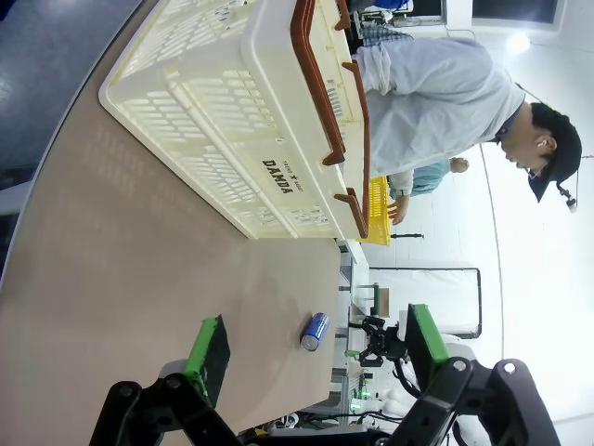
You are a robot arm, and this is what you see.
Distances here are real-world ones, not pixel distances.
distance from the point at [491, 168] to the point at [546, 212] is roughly 1.09 m
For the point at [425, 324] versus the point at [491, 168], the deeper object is the point at [491, 168].
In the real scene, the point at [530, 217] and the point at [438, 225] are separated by 1.42 m, point to point.
